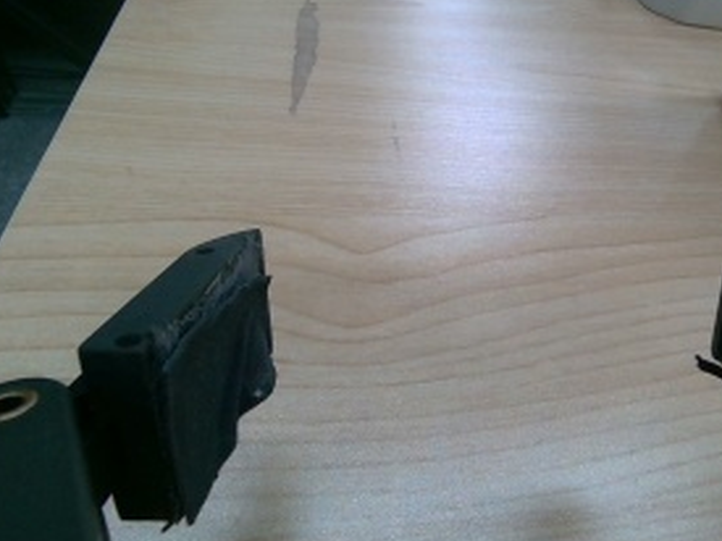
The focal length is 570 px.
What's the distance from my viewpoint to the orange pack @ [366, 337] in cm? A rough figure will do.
not found
Where in the image can you see a grey scuff?
[303, 51]
